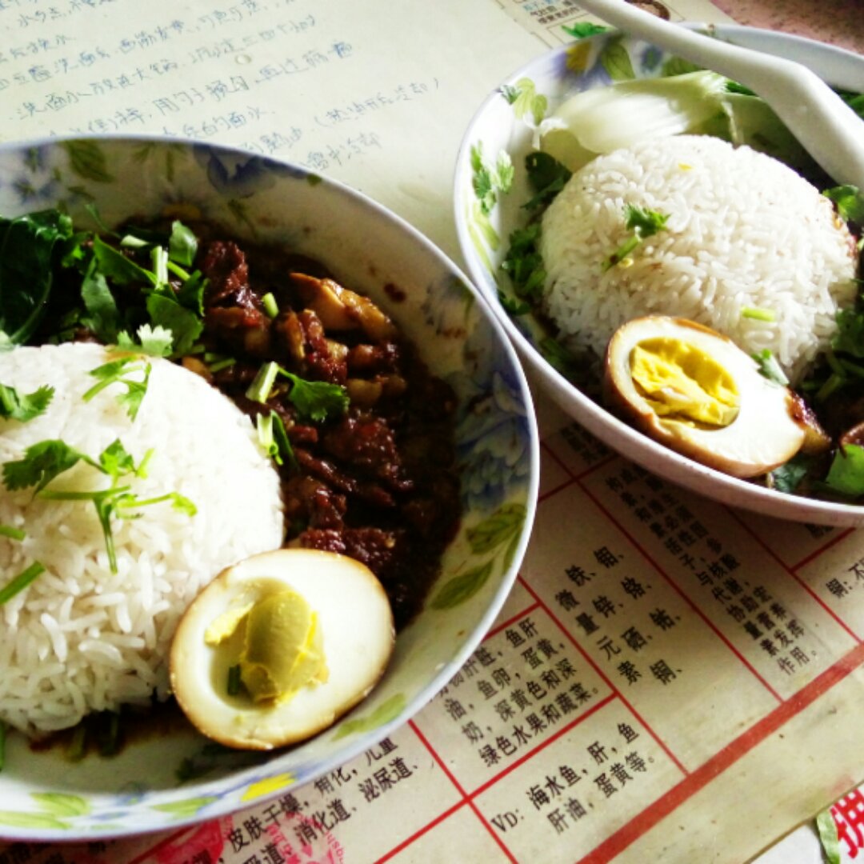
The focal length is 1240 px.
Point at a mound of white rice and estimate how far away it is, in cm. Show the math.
Location: (699, 250)
Endpoints: (543, 229), (854, 268)
Size in pixels = √((854 − 543)² + (268 − 229)²) = 313 px
Real size ≈ 9.4 cm
Depth = focal length × real size ÷ size in pixels = 1240 × 9.4 ÷ 313 = 37.2 cm
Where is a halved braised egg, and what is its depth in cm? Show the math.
Location: (280, 647)
Endpoints: (182, 706), (382, 589)
Size in pixels = √((382 − 182)² + (706 − 589)²) = 232 px
Real size ≈ 5.2 cm
Depth = focal length × real size ÷ size in pixels = 1240 × 5.2 ÷ 232 = 27.8 cm
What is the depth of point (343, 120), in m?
0.43
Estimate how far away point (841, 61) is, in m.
0.43
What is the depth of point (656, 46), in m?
0.43
